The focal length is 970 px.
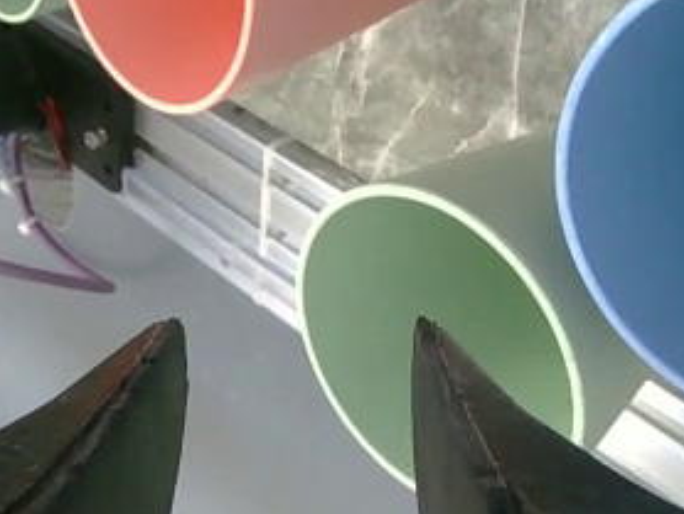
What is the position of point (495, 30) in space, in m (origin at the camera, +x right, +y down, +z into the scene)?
(0.054, -0.080, 0.340)

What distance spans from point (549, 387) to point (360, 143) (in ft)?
0.542

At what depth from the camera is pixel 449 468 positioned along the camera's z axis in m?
0.098

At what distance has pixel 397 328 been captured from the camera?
0.273 m

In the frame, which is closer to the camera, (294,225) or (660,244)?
(660,244)

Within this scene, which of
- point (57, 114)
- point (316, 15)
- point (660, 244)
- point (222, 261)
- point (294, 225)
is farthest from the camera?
point (57, 114)

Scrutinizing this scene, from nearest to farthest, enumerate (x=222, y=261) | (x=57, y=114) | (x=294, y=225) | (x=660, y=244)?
(x=660, y=244), (x=294, y=225), (x=222, y=261), (x=57, y=114)

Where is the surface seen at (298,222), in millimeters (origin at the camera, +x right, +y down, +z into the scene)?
(-20, -17, 455)

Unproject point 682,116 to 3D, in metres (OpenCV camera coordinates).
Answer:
(0.071, -0.029, 0.201)

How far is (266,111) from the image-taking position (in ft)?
1.447

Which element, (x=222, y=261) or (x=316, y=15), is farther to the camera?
(x=222, y=261)

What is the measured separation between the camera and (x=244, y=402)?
550mm

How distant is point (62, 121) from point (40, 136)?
29 millimetres

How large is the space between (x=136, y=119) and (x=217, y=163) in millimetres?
67

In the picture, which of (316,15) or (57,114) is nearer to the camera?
(316,15)

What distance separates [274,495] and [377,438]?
0.320 m

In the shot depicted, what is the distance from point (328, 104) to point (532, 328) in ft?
0.534

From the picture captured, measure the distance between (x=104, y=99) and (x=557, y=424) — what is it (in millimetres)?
340

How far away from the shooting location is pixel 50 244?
0.631m

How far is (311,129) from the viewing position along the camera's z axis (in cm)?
42.5

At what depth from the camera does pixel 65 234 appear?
2.061 ft

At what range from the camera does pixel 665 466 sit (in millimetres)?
359

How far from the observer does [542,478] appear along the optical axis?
8.6cm
